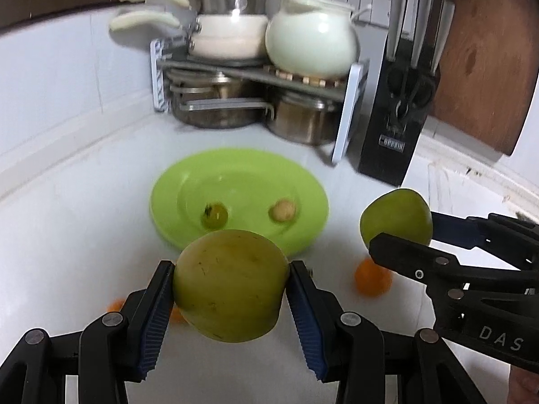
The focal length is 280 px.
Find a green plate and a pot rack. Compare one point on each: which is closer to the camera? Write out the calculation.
Green plate: pixel (247, 180), depth ≈ 38.7 cm
Pot rack: pixel (167, 51), depth ≈ 50.3 cm
Comparison: 38.7 < 50.3
Answer: green plate
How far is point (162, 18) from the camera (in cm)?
41.0
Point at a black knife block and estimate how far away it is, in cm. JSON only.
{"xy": [405, 90], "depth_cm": 30.1}
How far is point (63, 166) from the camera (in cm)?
41.4
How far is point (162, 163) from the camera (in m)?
0.423
